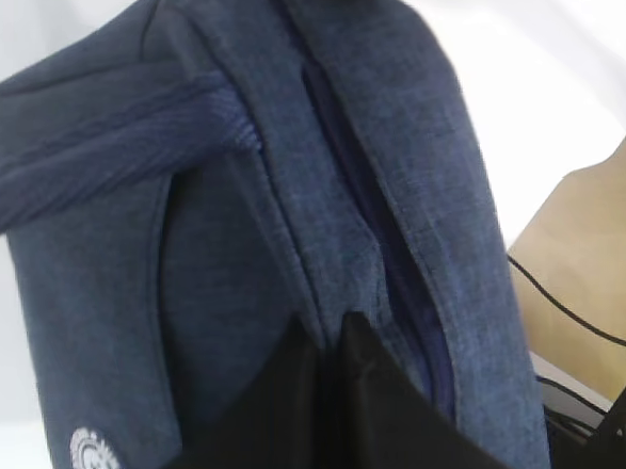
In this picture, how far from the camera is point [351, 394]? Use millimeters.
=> ~84 mm
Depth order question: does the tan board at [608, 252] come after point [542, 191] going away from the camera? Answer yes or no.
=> yes
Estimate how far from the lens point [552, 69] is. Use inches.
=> ~17.7 in
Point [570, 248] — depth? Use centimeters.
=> ~129.5 cm
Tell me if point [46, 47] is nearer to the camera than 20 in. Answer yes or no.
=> yes
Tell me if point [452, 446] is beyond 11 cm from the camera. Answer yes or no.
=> no
